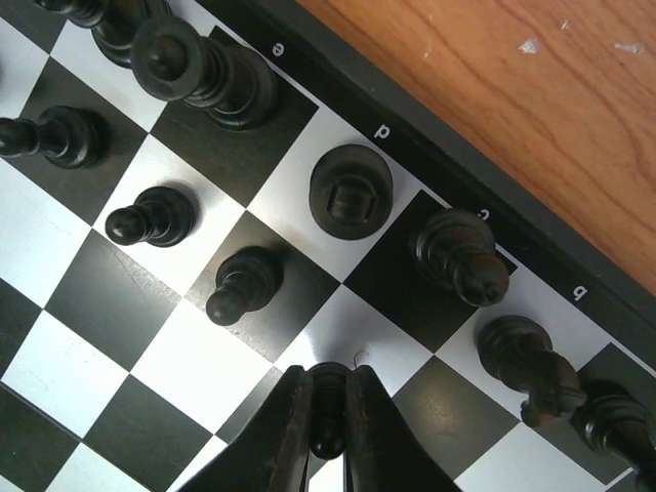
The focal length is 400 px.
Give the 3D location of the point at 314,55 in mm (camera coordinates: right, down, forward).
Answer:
(-3, -44, 94)

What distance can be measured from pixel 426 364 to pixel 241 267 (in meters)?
0.056

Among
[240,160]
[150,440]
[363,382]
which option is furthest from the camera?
[150,440]

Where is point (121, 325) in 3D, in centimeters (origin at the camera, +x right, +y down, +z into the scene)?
(-6.0, 2.3, 11.5)

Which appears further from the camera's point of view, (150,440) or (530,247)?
(150,440)

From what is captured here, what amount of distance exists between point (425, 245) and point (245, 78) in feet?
0.177

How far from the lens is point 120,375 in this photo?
0.119 meters

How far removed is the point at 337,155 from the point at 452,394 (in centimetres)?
7.2

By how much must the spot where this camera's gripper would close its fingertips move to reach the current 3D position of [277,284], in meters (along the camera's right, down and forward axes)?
(-0.014, -0.024, 0.010)

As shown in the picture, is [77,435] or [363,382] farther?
[77,435]

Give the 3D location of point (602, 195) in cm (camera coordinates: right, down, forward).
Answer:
(7.5, -1.4, 10.9)

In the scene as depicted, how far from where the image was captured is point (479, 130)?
0.357 ft

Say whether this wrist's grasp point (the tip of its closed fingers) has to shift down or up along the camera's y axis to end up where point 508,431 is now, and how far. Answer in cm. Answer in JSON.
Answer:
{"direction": "down", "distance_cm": 1.8}

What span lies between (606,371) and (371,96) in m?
0.093

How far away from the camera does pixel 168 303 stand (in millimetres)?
112

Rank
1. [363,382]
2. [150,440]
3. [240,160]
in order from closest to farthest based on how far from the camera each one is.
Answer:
[363,382] → [240,160] → [150,440]

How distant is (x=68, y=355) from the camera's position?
0.393ft

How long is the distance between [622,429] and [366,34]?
0.388 feet

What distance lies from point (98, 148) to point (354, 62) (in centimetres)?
6.8

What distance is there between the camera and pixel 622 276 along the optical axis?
9.8 cm

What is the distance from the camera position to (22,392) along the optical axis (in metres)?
0.125

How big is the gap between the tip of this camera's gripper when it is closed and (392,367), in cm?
2.2

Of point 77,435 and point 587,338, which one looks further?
point 77,435

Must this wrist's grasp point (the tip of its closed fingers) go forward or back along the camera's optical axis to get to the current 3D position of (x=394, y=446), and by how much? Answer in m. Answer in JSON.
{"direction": "back", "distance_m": 0.036}

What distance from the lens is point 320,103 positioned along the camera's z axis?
3.77 inches

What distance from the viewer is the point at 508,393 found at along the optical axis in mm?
108

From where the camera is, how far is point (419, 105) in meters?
0.095
